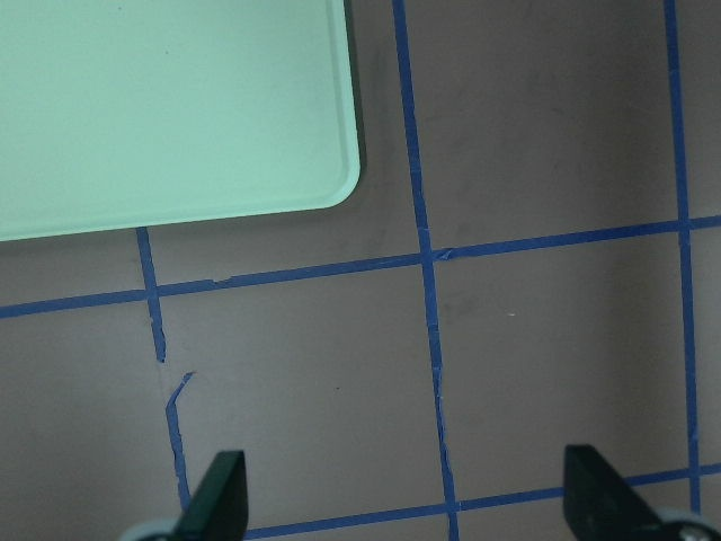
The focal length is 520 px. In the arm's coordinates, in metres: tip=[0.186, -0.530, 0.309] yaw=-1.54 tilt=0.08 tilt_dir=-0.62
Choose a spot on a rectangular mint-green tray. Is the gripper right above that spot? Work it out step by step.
Rectangular mint-green tray: at (151, 112)
Going straight down, the gripper lands at: (363, 321)
Offset right in the picture: about -0.174 m
Offset up in the picture: about 0.183 m
Picture right, in the arm's axes = (cos(yaw), sin(yaw)) = (cos(-1.54), sin(-1.54)) = (0.031, -1.000)
Picture up, in the arm's axes = (-sin(yaw), cos(yaw)) = (1.000, 0.031)
Move = offset right * picture right + offset up * picture up = -0.174 * (0.031, -1.000) + 0.183 * (1.000, 0.031) = (0.178, 0.180) m
Goal = tip + move = (0.186, -0.530) + (0.178, 0.180) = (0.364, -0.350) m
Length of the move = sqrt(0.178^2 + 0.180^2) = 0.253 m
Lined up (within 0.02 m)? 0.253 >= 0.02, so no
